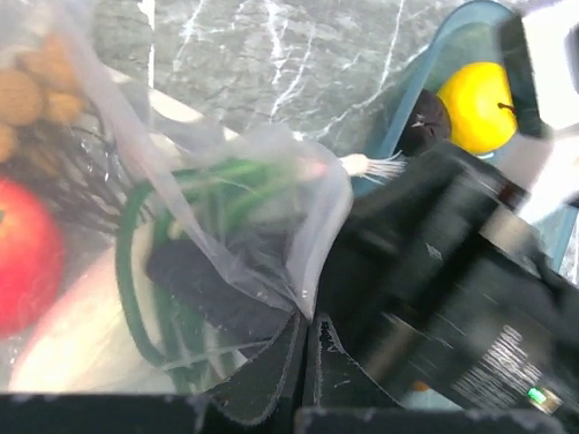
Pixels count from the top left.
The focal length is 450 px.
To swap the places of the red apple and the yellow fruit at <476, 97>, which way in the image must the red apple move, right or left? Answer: right
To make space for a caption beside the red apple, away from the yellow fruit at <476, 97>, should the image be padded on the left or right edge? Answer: left
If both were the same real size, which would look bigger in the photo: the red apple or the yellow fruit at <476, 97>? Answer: the red apple
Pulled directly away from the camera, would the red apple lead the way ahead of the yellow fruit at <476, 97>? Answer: no
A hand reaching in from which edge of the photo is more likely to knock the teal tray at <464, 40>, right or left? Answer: right
